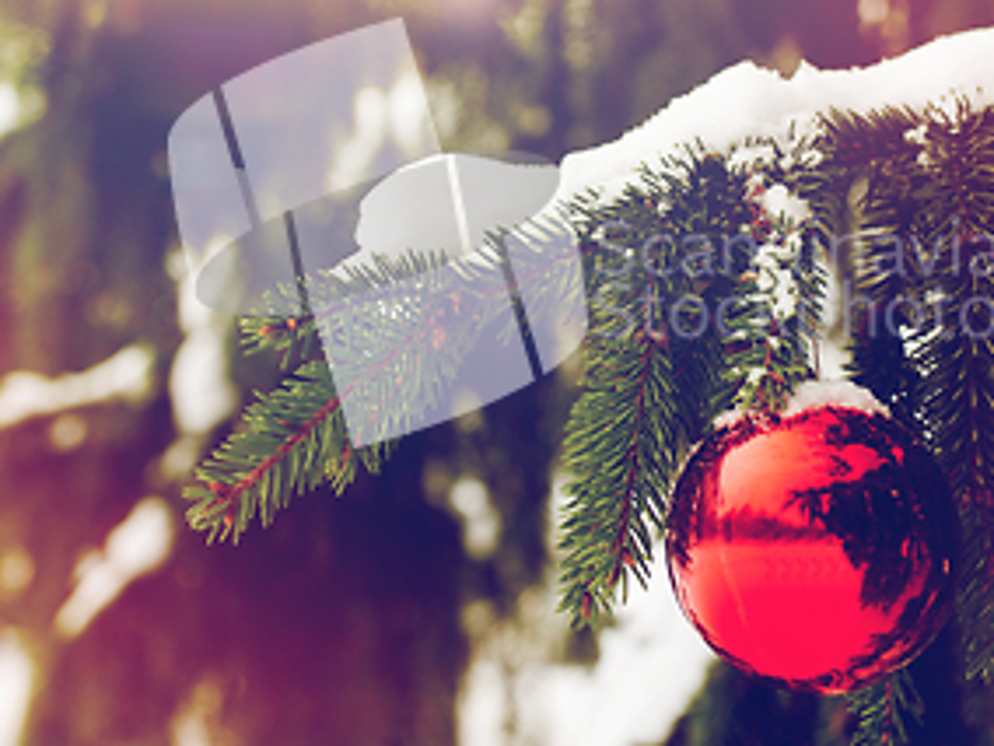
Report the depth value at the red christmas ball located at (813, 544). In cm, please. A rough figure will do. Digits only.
23
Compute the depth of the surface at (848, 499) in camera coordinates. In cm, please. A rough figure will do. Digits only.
23
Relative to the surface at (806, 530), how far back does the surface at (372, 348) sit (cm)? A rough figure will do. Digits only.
4
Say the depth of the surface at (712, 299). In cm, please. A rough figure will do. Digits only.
28
